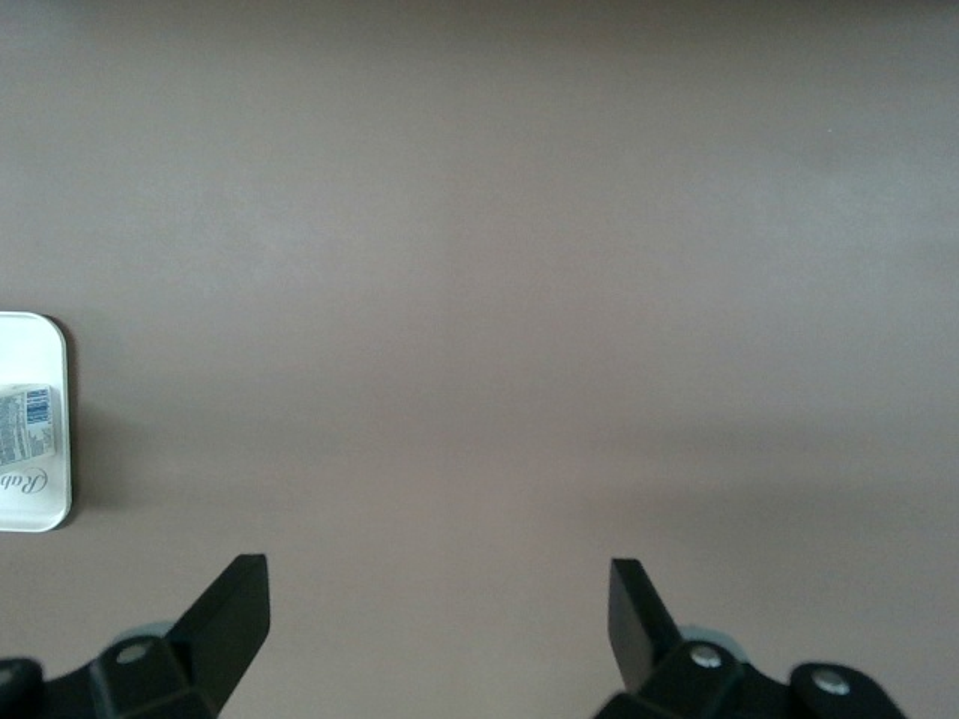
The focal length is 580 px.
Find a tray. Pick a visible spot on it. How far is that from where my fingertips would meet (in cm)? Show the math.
Where the fingertips would meet: pixel (444, 572), depth ≈ 16.4 cm
Tray: pixel (36, 510), depth ≈ 58.0 cm
Ahead = object depth - fingertip depth = 58.0 - 16.4 = 41.6 cm
Right of the fingertips ≈ -44.0 cm
Down from the fingertips ≈ 9.0 cm
Distance = sqrt(ahead^2 + right^2 + down^2) = sqrt(41.6^2 + (-44.0)^2 + 9.0^2) = 61.2 cm
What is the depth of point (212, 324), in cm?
56.6
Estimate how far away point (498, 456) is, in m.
0.571
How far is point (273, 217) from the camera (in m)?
0.554
